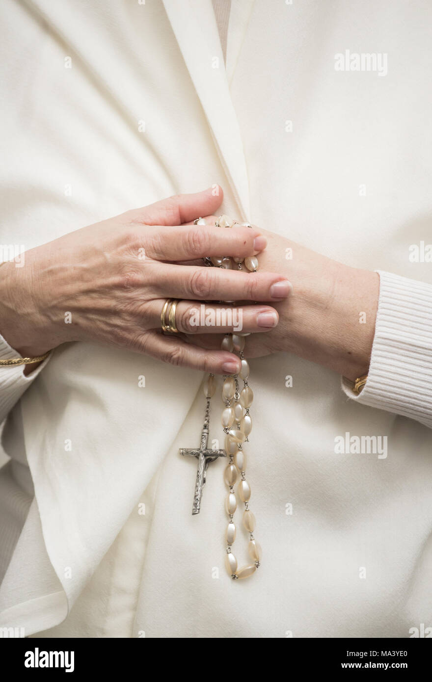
1. How far is the rosary from where the picture was taken in centimetres? Roughly is fine. Leave out the unit.
36
2. Width of the silver crucifix greater than 5 cm? (yes/no)
No.
3. What's the distance to the silver crucifix from the camera position in centimetres? Roughly is fine. Leave out the unit.
36
